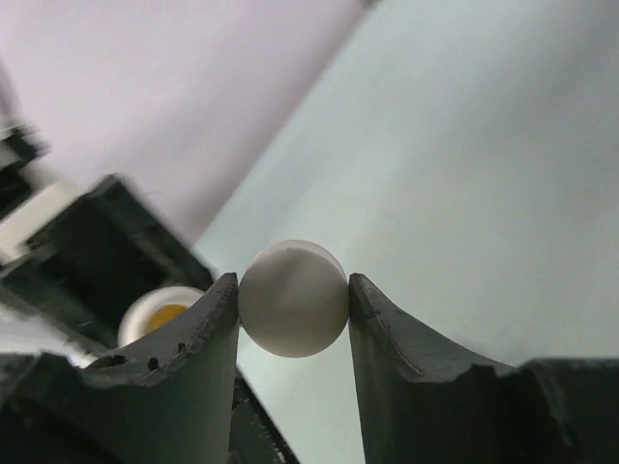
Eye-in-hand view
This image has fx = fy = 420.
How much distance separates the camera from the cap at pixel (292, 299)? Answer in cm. Depth: 13.3 cm.
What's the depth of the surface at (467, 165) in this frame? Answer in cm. Its depth is about 54.0 cm.
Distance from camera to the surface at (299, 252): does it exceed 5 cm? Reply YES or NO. YES
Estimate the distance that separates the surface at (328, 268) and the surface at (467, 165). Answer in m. approx 0.462 m
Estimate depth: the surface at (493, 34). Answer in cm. About 62.2 cm from the camera.
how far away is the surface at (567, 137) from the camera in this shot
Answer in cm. Approximately 47.7 cm.
